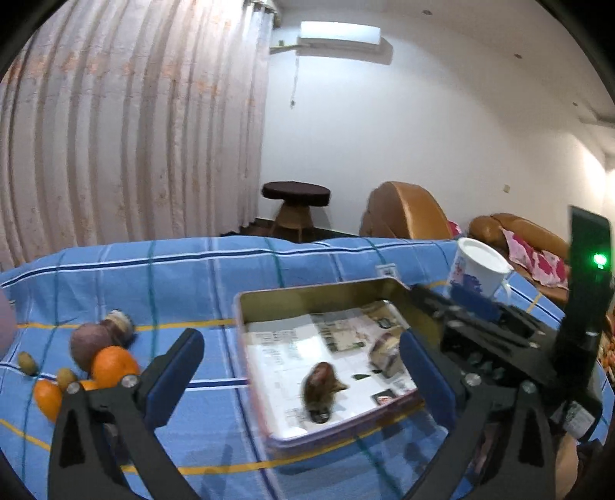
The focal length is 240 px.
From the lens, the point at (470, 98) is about 1.6 meters away.
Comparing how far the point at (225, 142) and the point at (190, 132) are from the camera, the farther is the point at (225, 142).
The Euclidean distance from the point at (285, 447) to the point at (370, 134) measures 2.5 meters.
